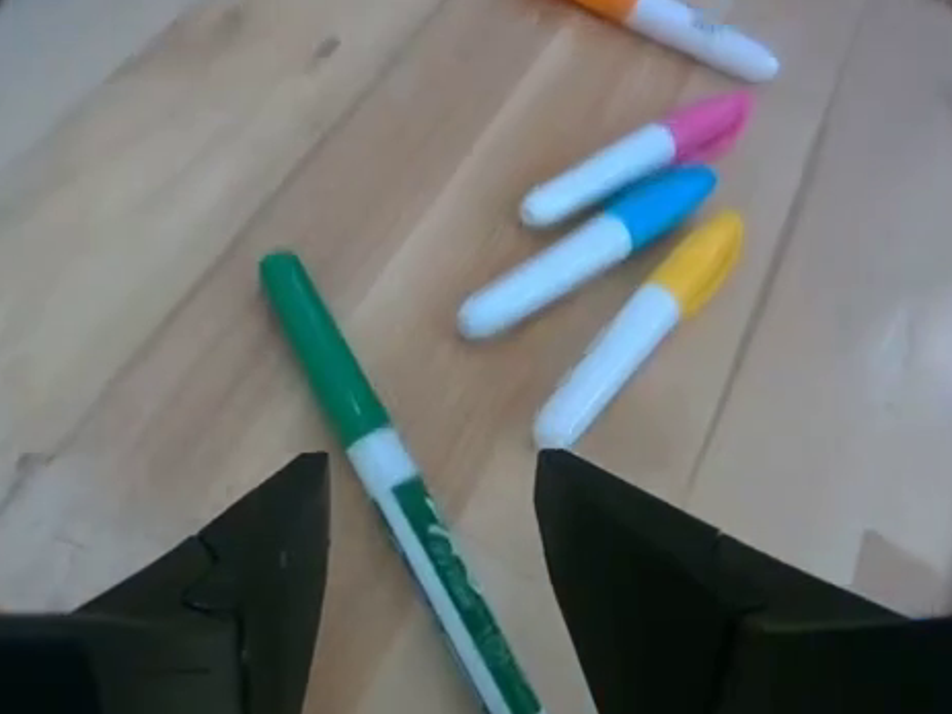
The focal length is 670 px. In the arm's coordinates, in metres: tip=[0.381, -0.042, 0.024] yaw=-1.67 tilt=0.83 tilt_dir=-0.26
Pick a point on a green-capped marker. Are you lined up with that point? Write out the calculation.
Green-capped marker: at (348, 402)
Spot straight below the gripper: (412, 517)
Error right in the image ≈ -0.013 m
Error up in the image ≈ 0.023 m
Image right, in the arm's axes = (cos(yaw), sin(yaw)) = (cos(-1.67), sin(-1.67)) = (-0.099, -0.995)
Image up, in the arm's axes = (-sin(yaw), cos(yaw)) = (0.995, -0.099)
Move = error right · image right + error up · image up = -0.013 · (-0.099, -0.995) + 0.023 · (0.995, -0.099) = (0.024, 0.011) m
Target = tip + move = (0.381, -0.042) + (0.024, 0.011) = (0.405, -0.031) m
Distance to move = √(0.024² + 0.011²) = 0.026 m
Lined up (within 0.02 m)? 0.026 ≥ 0.02, so no
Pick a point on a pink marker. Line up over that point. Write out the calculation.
Pink marker: at (696, 134)
Spot straight below the gripper: (412, 517)
Error right in the image ≈ 0.083 m
Error up in the image ≈ 0.109 m
Image right, in the arm's axes = (cos(yaw), sin(yaw)) = (cos(-1.67), sin(-1.67)) = (-0.099, -0.995)
Image up, in the arm's axes = (-sin(yaw), cos(yaw)) = (0.995, -0.099)
Move = error right · image right + error up · image up = 0.083 · (-0.099, -0.995) + 0.109 · (0.995, -0.099) = (0.100, -0.093) m
Target = tip + move = (0.381, -0.042) + (0.100, -0.093) = (0.481, -0.135) m
Distance to move = √(0.100² + (-0.093)²) = 0.137 m
Already lined up (within 0.02 m)? 0.137 ≥ 0.02, so no
